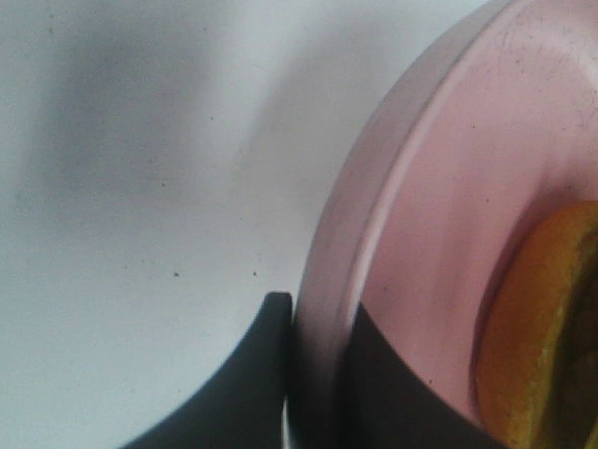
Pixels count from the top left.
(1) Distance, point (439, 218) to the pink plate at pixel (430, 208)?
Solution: I get 0.5 cm.
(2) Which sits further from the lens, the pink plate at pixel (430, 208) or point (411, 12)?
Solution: It's point (411, 12).
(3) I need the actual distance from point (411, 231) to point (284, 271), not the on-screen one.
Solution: That's roughly 9.0 cm.
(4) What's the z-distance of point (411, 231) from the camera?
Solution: Approximately 14.1 cm.
